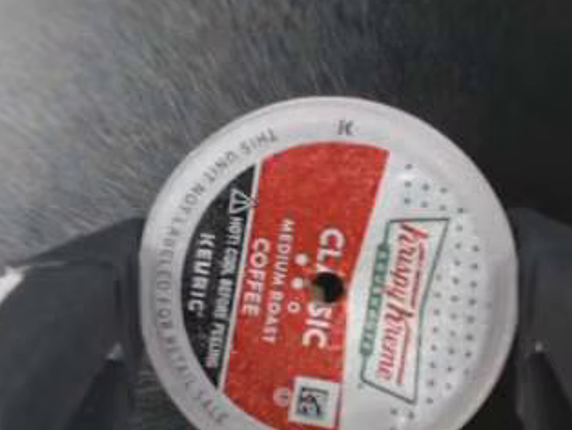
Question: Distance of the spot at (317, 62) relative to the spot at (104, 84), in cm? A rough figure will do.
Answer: That's roughly 4 cm.

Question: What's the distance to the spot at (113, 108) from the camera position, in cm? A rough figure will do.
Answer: Estimated at 19 cm.

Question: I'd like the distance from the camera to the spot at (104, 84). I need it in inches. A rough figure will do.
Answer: 8 in, roughly.

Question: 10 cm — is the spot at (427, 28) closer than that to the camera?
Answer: no

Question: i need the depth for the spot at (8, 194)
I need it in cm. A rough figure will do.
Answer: 20 cm or so.

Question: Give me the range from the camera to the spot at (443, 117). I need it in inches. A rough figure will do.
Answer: It's roughly 7 in from the lens.

